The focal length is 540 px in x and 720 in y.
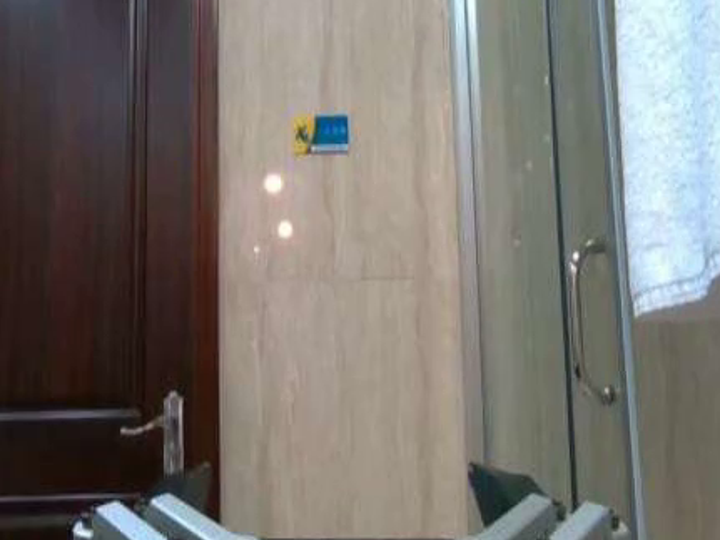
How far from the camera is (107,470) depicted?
1.115 metres

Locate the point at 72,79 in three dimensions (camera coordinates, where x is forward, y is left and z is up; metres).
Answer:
(1.210, 0.660, 0.329)

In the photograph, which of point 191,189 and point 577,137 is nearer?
point 577,137

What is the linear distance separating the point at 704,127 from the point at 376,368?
27.72 inches

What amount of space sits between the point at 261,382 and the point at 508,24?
2.319 feet

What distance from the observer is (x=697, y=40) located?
1.709 feet

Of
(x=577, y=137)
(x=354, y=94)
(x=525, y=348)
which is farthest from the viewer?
(x=354, y=94)

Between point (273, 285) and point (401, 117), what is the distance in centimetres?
38.1

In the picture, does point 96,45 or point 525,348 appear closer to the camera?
point 525,348

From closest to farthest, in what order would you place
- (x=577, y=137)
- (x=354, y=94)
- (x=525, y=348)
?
(x=577, y=137), (x=525, y=348), (x=354, y=94)

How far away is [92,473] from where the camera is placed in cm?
111.1

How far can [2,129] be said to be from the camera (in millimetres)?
1178

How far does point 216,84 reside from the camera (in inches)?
44.50

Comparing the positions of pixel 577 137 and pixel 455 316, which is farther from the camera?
pixel 455 316

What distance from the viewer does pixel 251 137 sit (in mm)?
1146

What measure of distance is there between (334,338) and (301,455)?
0.188m

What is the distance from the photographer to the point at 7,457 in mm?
1098

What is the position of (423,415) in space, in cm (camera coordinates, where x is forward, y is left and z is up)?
(110.9, -12.6, -21.9)

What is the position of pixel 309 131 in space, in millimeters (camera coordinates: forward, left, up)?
(1159, 108, 220)

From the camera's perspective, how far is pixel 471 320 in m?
1.122

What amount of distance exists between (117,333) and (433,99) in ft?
2.567

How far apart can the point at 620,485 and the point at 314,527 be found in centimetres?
58.0

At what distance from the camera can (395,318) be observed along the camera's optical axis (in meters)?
1.127
